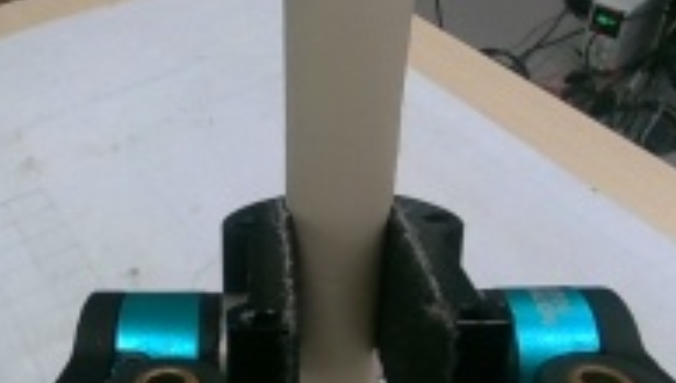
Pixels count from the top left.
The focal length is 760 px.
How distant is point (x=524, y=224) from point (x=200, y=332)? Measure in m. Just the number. 0.364
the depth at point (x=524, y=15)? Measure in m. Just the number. 2.030
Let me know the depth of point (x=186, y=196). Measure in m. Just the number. 0.441
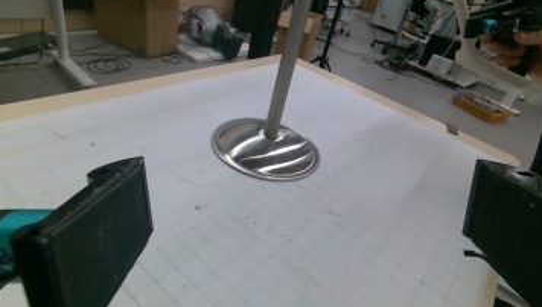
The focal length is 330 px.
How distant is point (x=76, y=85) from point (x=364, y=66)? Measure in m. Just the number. 2.520
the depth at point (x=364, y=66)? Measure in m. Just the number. 3.261
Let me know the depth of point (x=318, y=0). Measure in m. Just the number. 3.278
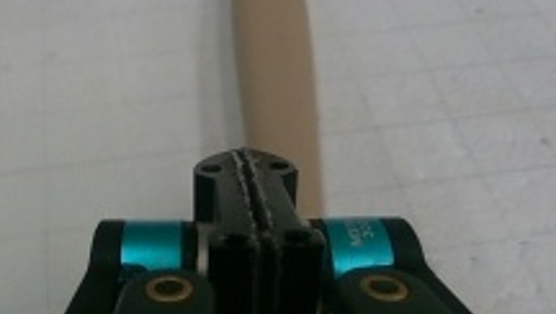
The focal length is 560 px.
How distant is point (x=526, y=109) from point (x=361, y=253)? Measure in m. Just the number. 0.125
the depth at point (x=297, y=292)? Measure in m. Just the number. 0.075
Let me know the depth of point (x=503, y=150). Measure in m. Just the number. 0.171
